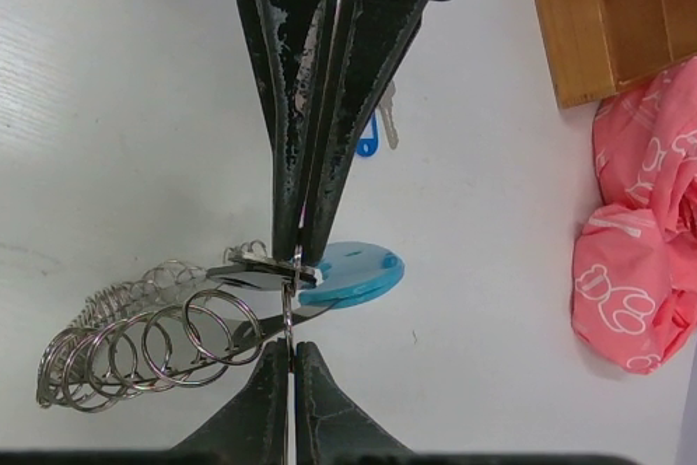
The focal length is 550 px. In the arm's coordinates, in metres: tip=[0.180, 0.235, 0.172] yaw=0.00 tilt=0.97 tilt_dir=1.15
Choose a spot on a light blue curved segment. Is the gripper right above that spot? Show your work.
Light blue curved segment: pixel (361, 271)
Where the gripper would land: (139, 311)
Gap right in the image ≈ 0.029 m
Gap up in the image ≈ 0.022 m
Image right, in the arm's axes = (cos(yaw), sin(yaw)) = (cos(0.00), sin(0.00)) = (1.000, 0.000)
Image up, in the arm's axes = (-sin(yaw), cos(yaw)) = (0.000, 1.000)
Move = gap right × image right + gap up × image up = 0.029 × (1.000, 0.000) + 0.022 × (0.000, 1.000) = (0.029, 0.022) m
New position = tip + move = (0.180, 0.235) + (0.029, 0.022) = (0.209, 0.257) m
Length of the move = √(0.029² + 0.022²) = 0.036 m
Lined up (within 0.02 m)? 0.036 ≥ 0.02, so no
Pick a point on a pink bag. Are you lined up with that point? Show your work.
Pink bag: pixel (662, 252)
Where the gripper would land: (139, 311)
Gap right in the image ≈ 0.383 m
Gap up in the image ≈ 0.036 m
Image right, in the arm's axes = (cos(yaw), sin(yaw)) = (cos(0.00), sin(0.00)) = (1.000, 0.000)
Image up, in the arm's axes = (-sin(yaw), cos(yaw)) = (0.000, 1.000)
Move = gap right × image right + gap up × image up = 0.383 × (1.000, 0.000) + 0.036 × (0.000, 1.000) = (0.383, 0.036) m
New position = tip + move = (0.180, 0.235) + (0.383, 0.036) = (0.563, 0.271) m
Length of the move = √(0.383² + 0.036²) = 0.385 m
Lined up (within 0.02 m)? 0.385 ≥ 0.02, so no
